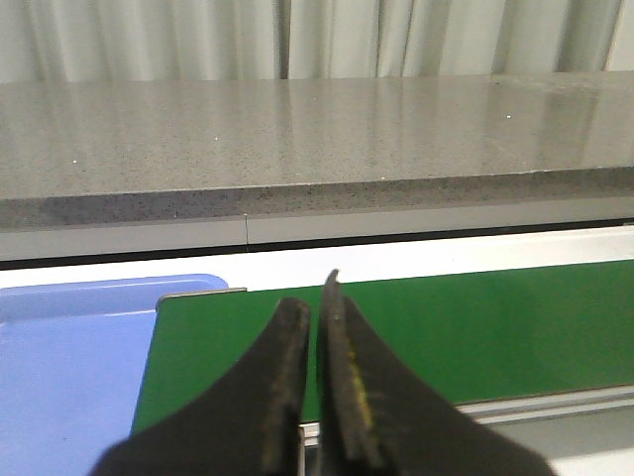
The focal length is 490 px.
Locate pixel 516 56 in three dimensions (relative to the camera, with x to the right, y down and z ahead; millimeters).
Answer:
(472, -385, 1169)

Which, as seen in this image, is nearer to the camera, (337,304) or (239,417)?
(239,417)

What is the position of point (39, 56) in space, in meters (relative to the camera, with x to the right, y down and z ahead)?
(-0.583, -0.339, 1.033)

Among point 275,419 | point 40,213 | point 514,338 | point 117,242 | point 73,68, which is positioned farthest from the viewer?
point 73,68

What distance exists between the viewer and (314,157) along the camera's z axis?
674 mm

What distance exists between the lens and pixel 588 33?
1.15 m

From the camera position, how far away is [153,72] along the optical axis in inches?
40.69

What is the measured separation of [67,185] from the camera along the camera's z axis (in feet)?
1.92

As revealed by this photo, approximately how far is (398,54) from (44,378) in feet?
2.99

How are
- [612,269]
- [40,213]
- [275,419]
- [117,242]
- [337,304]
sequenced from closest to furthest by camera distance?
[275,419] → [337,304] → [612,269] → [40,213] → [117,242]

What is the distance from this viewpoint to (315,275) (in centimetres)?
58.7

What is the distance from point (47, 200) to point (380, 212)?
39.4cm

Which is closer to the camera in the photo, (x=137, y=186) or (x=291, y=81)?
(x=137, y=186)

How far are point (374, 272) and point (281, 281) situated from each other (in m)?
0.11

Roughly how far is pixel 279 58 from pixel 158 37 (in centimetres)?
24.8

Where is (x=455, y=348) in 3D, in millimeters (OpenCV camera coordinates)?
(107, 101, 380)

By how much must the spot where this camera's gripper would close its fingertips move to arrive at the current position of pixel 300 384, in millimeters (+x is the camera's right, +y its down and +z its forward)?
(-2, -7, -38)

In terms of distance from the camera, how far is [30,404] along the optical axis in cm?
41.1

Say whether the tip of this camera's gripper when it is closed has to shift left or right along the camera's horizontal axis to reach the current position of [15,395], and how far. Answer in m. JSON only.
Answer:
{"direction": "left", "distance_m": 0.257}

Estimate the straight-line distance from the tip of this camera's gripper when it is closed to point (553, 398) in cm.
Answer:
29.1

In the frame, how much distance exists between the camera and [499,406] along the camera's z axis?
1.102 feet

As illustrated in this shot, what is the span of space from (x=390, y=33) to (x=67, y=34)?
0.66 metres

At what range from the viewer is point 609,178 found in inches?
25.76

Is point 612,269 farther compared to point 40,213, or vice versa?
point 40,213

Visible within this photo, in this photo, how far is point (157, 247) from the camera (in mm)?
615

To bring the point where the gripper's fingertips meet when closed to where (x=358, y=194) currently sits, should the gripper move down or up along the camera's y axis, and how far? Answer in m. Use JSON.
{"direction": "up", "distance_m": 0.062}

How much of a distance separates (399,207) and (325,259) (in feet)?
0.38
